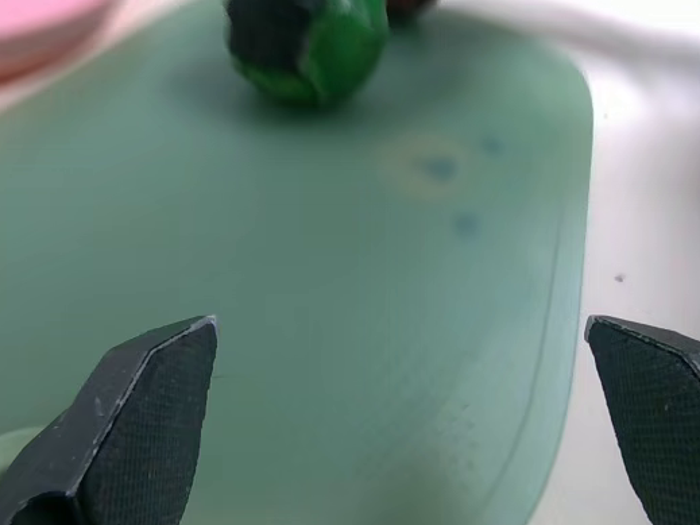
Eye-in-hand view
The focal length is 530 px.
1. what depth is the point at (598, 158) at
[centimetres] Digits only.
22.9
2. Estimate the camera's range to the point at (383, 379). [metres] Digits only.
0.138
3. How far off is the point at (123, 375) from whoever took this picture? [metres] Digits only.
0.070
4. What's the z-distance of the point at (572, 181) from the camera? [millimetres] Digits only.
214
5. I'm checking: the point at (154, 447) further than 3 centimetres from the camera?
Yes.
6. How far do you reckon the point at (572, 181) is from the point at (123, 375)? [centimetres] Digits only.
19.3
